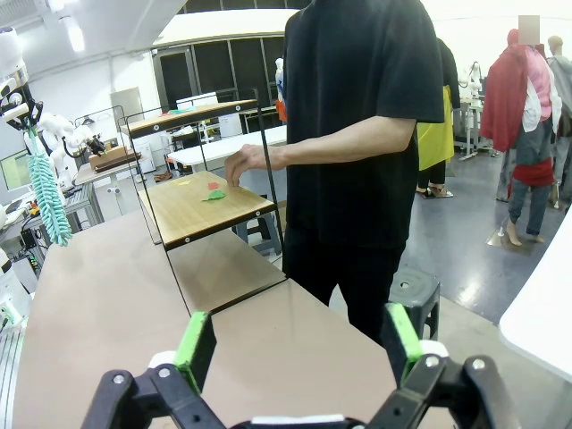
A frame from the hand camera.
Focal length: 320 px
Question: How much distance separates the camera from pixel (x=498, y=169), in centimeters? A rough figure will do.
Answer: 320

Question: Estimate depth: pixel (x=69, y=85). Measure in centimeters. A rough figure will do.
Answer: 445

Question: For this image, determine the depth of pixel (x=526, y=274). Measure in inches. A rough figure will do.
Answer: 61

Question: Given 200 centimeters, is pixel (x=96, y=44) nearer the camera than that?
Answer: No.

